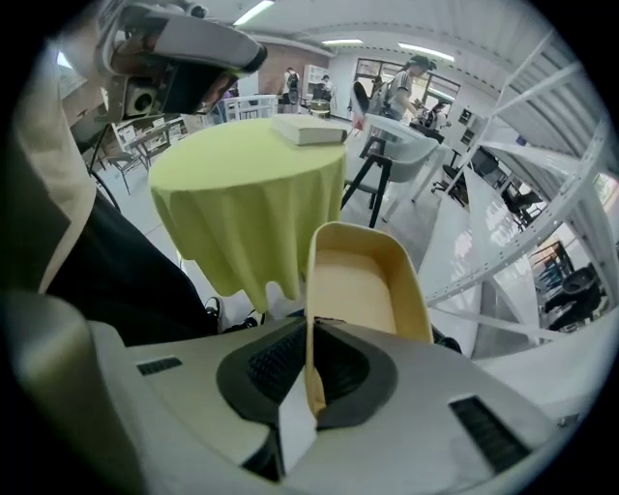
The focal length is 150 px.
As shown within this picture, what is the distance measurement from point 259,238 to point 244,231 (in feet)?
0.129

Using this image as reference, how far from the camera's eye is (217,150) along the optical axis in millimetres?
304

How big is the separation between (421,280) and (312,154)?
2.949 feet

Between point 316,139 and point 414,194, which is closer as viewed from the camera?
point 316,139

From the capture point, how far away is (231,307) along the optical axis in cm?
75.6

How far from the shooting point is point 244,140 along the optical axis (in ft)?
1.136

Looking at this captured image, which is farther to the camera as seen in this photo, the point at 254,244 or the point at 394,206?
the point at 394,206

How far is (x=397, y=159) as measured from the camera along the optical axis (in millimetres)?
864

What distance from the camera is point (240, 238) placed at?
293mm

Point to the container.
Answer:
(364,279)

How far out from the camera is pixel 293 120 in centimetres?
34.9

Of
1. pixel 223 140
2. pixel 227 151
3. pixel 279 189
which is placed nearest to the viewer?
pixel 279 189

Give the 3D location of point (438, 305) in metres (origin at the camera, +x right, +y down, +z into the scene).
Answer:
(0.538, 0.262, 0.457)

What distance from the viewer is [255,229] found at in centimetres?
29.4

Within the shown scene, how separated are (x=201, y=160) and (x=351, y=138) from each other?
3664 mm

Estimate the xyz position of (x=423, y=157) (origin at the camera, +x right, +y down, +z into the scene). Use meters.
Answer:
(0.585, -0.443, 0.568)

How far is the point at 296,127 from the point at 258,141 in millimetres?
115

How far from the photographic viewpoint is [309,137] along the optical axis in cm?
32.3
